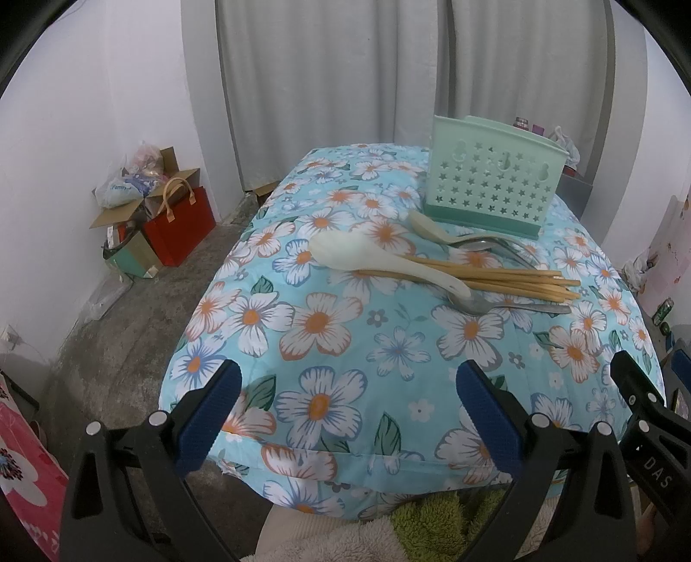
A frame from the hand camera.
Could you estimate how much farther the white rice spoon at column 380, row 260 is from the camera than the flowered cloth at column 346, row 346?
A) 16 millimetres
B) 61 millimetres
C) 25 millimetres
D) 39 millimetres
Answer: B)
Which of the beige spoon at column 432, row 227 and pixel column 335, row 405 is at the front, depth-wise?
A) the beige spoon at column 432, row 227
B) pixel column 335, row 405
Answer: B)
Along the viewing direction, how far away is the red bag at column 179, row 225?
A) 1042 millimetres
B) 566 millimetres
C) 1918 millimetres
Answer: A)
